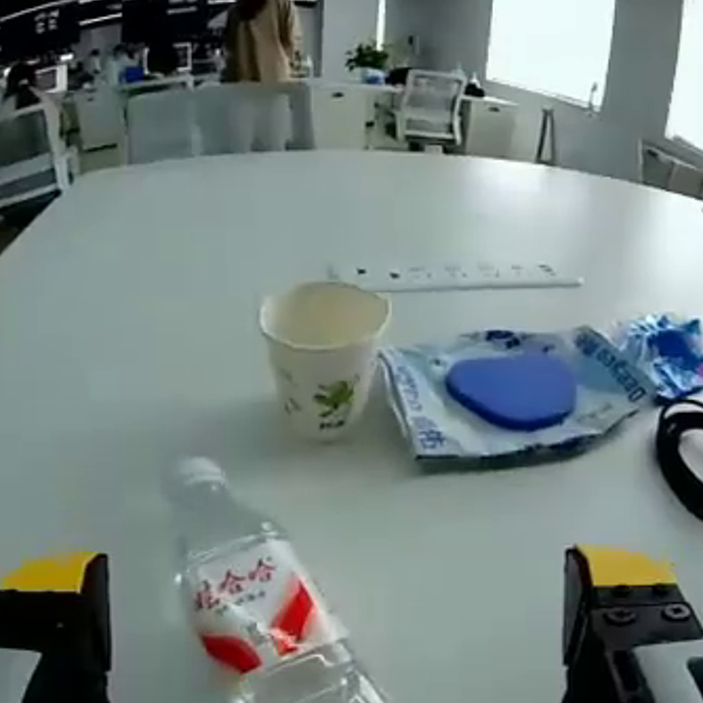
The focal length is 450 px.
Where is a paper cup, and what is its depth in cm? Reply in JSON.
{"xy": [325, 358], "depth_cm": 22.2}
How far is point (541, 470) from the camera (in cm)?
25.7
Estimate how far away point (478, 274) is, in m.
0.455
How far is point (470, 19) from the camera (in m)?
3.528
